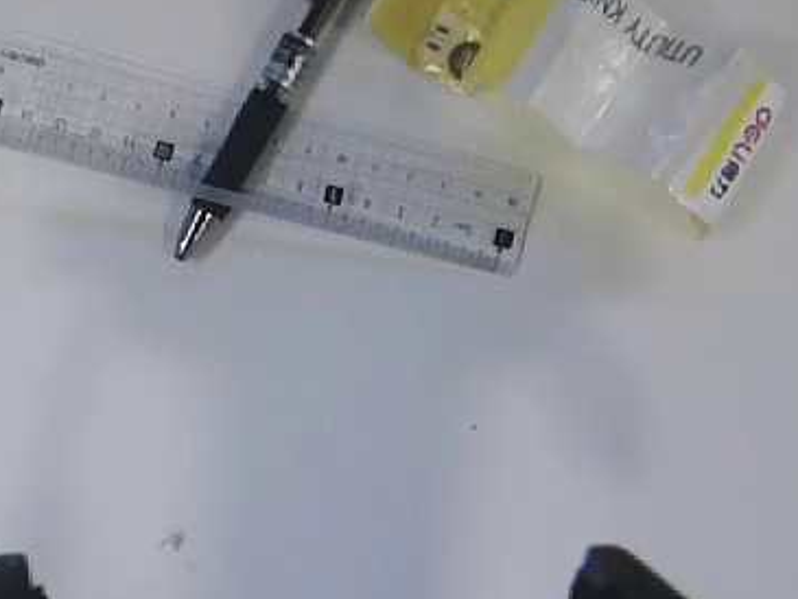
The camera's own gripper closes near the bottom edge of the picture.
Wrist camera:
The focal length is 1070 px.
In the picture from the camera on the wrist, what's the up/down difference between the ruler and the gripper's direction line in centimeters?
1.2 centimeters up.
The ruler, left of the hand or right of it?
Left.
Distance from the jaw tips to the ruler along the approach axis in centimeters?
21.0 centimeters.
